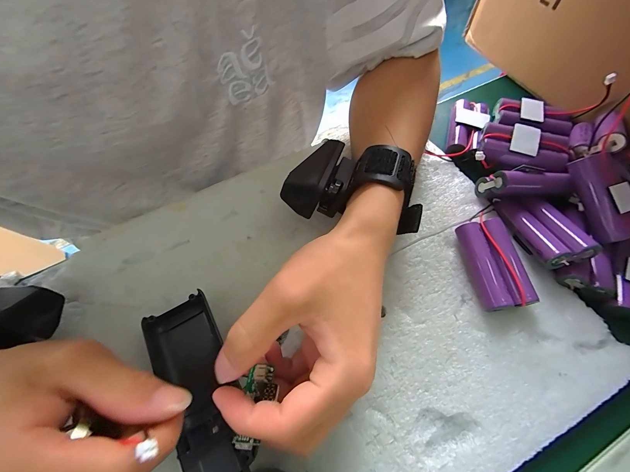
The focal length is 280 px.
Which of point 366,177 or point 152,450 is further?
point 366,177

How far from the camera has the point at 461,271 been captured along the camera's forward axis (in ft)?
0.70

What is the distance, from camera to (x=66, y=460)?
0.314ft

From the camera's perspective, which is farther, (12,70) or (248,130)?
(248,130)

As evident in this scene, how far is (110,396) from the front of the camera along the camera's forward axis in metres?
0.12

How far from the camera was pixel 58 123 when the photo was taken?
0.531ft

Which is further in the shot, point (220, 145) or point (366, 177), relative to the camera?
point (220, 145)

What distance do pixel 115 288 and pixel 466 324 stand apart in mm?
264

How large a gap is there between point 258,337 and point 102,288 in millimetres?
165

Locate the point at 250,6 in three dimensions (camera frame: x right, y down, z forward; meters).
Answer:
(-0.039, -0.140, 0.169)

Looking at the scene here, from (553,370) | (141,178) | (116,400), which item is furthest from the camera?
(141,178)

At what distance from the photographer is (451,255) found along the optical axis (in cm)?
22.1

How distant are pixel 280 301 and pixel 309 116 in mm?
222

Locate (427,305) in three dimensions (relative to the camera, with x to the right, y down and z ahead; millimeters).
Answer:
(83, 51, 205)

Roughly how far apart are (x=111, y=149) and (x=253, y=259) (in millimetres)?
125

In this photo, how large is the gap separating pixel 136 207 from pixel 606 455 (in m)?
0.38

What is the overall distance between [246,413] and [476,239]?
19.2cm

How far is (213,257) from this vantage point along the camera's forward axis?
0.23m

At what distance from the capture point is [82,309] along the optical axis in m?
0.21

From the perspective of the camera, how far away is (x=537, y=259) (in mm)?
209

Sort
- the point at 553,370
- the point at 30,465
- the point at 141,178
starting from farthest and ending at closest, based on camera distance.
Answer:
1. the point at 141,178
2. the point at 553,370
3. the point at 30,465

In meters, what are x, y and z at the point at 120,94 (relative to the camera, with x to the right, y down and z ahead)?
(-0.111, -0.081, 0.159)

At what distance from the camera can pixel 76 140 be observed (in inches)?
6.93
